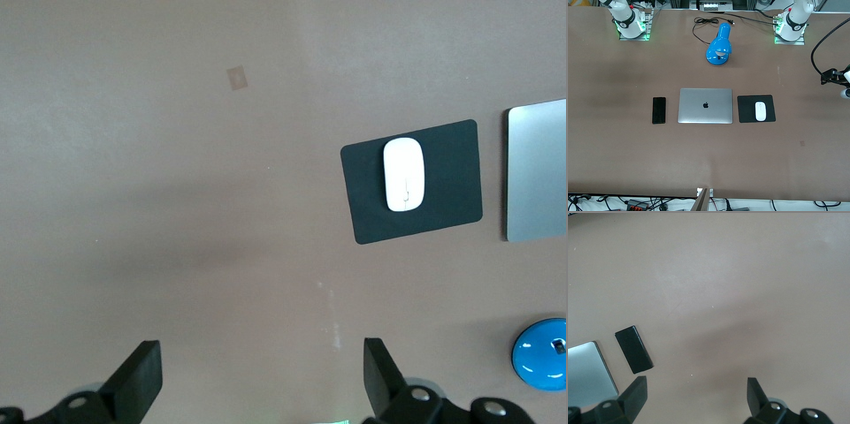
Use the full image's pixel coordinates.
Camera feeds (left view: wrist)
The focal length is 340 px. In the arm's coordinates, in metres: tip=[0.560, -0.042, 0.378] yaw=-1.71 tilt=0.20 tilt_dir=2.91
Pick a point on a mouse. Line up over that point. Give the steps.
Mouse: at (404, 174)
Spot straight below the gripper: (283, 185)
Gap right in the image ≈ 0.184 m
Gap up in the image ≈ 0.016 m
Image right, in the arm's axes = (cos(yaw), sin(yaw)) = (cos(-1.71), sin(-1.71)) = (-0.139, -0.990)
Image up, in the arm's axes = (-sin(yaw), cos(yaw)) = (0.990, -0.139)
Move = gap right * image right + gap up * image up = 0.184 * (-0.139, -0.990) + 0.016 * (0.990, -0.139) = (-0.010, -0.184) m
New position = tip + move = (0.560, -0.042) + (-0.010, -0.184) = (0.550, -0.226) m
Distance to move = sqrt((-0.010)^2 + (-0.184)^2) = 0.184 m
Lined up before moving (within 0.02 m)? 0.184 >= 0.02, so no
